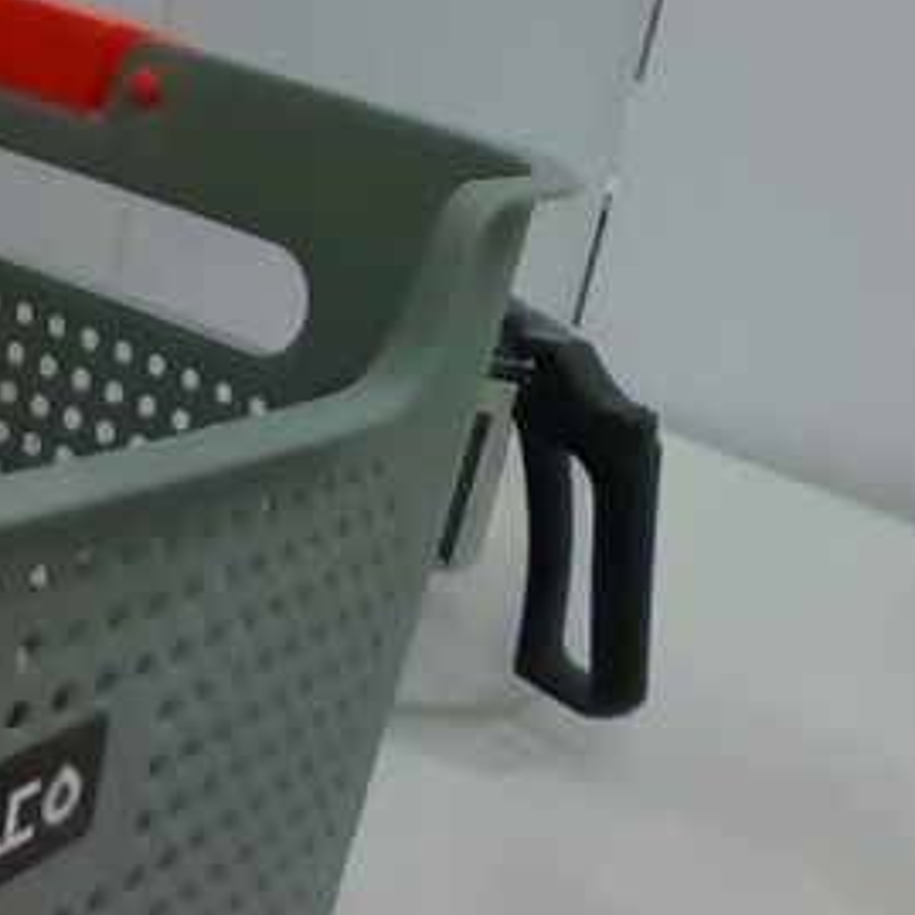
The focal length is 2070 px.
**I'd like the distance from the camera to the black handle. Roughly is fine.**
60 cm

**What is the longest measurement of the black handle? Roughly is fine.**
11 cm

